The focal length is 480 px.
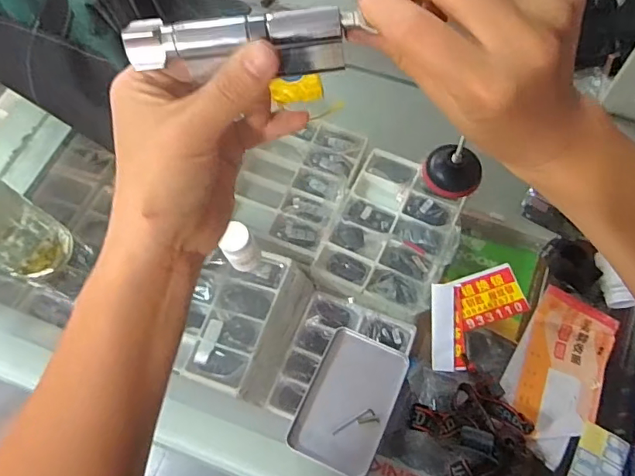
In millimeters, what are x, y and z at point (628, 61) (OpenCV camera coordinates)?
(1001, -569, 1451)

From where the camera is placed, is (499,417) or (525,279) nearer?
(499,417)

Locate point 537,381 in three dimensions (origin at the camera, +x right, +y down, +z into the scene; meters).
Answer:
(0.237, 0.156, 0.494)

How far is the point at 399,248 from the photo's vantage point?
735 millimetres

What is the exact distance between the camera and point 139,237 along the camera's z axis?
8.51 inches

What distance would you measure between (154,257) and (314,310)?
1.801ft

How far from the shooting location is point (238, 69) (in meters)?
0.204

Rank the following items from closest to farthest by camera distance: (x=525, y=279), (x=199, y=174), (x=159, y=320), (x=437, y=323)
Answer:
1. (x=199, y=174)
2. (x=159, y=320)
3. (x=437, y=323)
4. (x=525, y=279)

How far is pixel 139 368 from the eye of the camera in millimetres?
250

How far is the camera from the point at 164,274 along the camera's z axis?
9.20 inches

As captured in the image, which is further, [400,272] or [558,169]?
[400,272]

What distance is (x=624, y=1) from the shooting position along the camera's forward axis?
1.669 meters

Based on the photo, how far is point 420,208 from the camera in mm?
739

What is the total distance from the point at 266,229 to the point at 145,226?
0.555 m

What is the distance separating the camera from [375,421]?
19.30 inches

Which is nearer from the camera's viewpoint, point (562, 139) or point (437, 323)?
point (562, 139)

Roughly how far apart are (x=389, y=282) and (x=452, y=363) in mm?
203

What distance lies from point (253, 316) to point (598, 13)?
6.210ft

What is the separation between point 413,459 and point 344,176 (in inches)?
17.53

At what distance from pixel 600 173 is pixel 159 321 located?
22.9cm

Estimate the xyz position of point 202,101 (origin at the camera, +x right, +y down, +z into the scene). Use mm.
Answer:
(-48, -58, 208)

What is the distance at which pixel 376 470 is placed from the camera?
1.622ft

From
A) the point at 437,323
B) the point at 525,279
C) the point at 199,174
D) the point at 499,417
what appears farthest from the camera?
the point at 525,279
